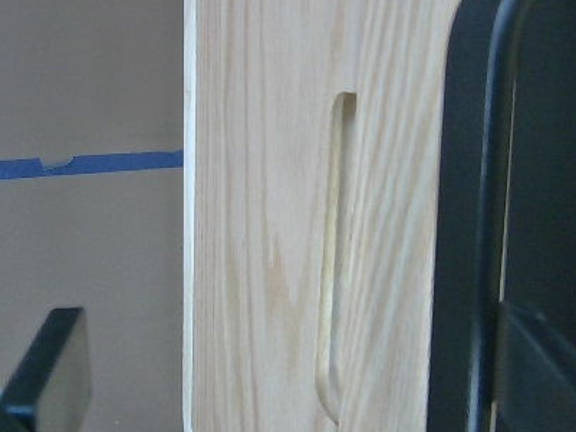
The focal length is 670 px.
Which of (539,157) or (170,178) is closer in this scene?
(539,157)

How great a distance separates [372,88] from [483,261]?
0.283ft

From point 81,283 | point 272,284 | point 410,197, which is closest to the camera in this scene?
point 410,197

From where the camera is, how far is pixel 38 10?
1.016 ft

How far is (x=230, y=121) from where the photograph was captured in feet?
1.01

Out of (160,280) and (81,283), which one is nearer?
(81,283)

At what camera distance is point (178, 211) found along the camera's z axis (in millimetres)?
376

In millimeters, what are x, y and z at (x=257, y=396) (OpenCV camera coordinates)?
(-14, 81, 309)

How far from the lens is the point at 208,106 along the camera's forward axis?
0.33 meters

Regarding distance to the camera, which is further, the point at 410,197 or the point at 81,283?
the point at 81,283

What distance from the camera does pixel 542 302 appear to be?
0.17 metres

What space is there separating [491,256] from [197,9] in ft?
0.77

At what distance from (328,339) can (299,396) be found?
3.7 cm

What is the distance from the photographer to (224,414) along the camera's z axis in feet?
1.14

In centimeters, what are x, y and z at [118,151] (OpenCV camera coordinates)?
(-8.9, -3.4, 34.9)

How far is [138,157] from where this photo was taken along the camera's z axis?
1.165 feet

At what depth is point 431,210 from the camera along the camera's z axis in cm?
19.6

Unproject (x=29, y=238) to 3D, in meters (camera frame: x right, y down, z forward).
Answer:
(-0.132, 0.012, 0.338)

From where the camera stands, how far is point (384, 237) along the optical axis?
8.45 inches

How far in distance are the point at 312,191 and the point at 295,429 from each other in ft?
0.33

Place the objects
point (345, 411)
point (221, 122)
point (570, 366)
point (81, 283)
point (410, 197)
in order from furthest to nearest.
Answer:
1. point (81, 283)
2. point (221, 122)
3. point (345, 411)
4. point (410, 197)
5. point (570, 366)

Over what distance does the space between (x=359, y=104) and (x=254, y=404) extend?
0.521 feet

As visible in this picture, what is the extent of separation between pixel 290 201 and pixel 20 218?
153mm
